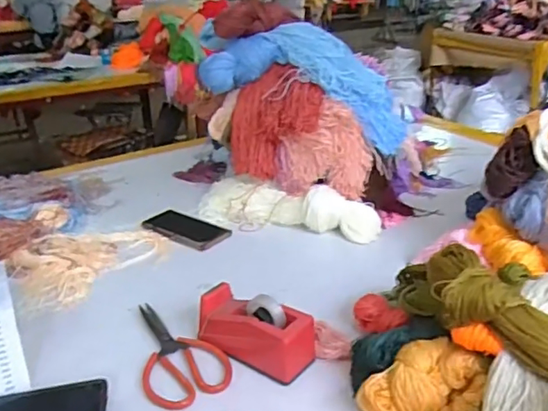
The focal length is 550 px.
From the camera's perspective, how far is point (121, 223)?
1.012 m

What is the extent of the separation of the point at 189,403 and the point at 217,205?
475 millimetres

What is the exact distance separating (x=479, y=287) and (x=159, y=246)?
0.564 metres

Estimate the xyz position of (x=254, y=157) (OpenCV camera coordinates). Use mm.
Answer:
(-36, -89, 1027)

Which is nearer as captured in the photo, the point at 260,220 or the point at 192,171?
the point at 260,220

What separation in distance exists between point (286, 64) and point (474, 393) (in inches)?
27.45

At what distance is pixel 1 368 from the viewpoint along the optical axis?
0.639 m

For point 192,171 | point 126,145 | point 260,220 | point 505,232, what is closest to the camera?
point 505,232

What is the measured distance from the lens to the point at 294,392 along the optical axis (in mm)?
630

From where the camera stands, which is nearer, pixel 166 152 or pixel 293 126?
pixel 293 126

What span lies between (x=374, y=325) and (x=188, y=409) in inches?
9.81

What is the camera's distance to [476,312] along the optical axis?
1.717 feet

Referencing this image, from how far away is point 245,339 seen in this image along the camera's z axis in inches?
25.95

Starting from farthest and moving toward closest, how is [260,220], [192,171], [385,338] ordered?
1. [192,171]
2. [260,220]
3. [385,338]

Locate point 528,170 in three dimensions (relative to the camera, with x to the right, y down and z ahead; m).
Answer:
(0.336, -0.046, 0.729)

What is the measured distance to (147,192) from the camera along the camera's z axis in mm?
1142

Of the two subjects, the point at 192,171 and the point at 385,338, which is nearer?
the point at 385,338

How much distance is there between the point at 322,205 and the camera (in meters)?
0.961

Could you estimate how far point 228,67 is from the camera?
1.057 metres

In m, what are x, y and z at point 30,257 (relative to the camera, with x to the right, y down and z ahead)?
(-0.393, 0.084, 0.887)

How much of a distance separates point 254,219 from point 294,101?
22.8cm

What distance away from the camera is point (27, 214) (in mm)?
985

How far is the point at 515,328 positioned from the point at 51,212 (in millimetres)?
777
